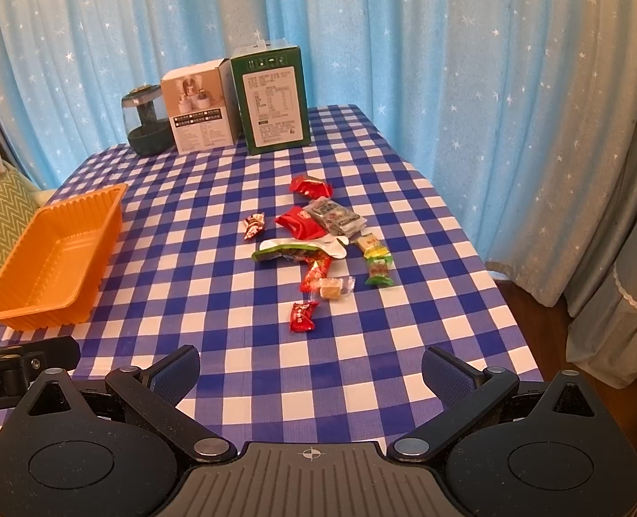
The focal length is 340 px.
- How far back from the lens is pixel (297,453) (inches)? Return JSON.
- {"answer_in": 2.2}
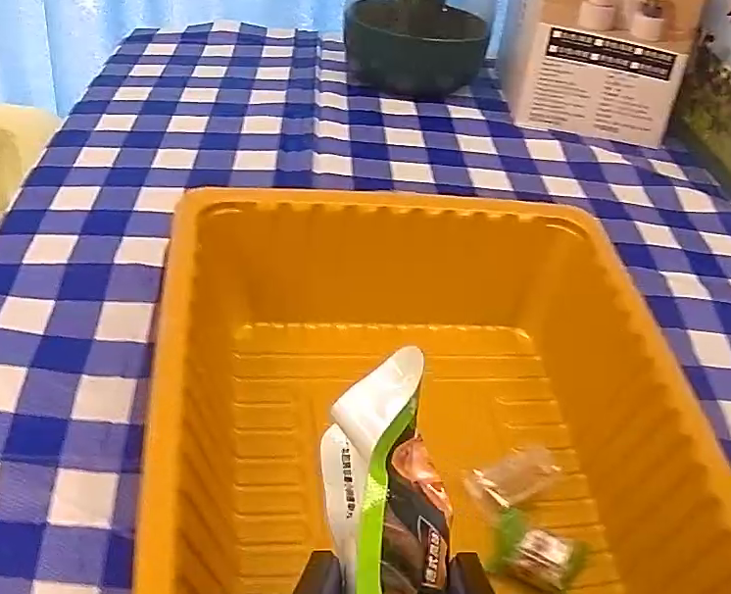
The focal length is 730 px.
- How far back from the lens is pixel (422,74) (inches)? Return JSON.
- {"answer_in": 23.3}
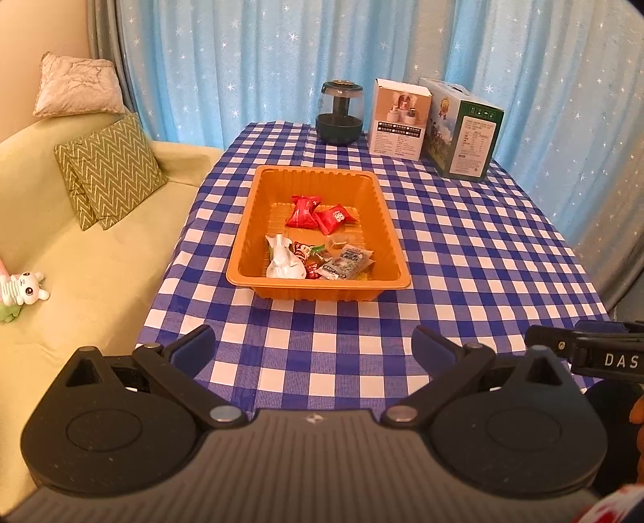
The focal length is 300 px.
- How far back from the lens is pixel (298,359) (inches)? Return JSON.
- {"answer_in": 13.1}
